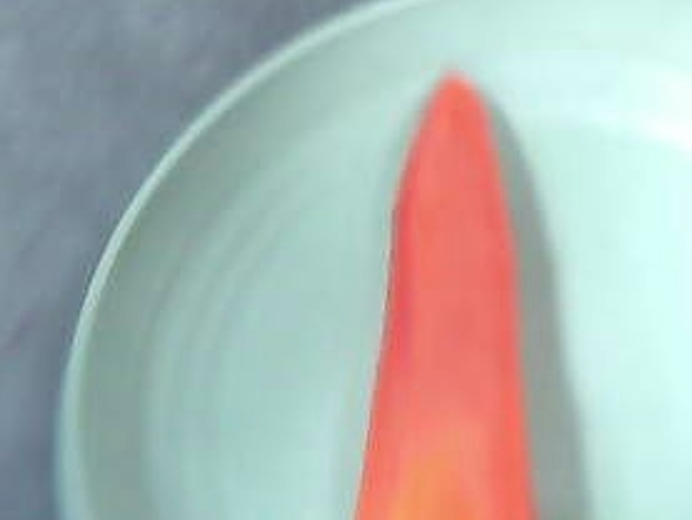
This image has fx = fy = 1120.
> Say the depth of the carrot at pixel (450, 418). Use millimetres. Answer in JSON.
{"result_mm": 216}
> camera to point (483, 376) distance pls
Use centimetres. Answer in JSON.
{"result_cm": 22.1}
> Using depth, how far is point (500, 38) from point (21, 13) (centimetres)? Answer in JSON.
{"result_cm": 14.5}
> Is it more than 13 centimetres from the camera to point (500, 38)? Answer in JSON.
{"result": true}
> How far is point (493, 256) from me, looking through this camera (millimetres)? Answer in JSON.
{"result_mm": 241}
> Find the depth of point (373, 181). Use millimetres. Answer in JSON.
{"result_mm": 283}
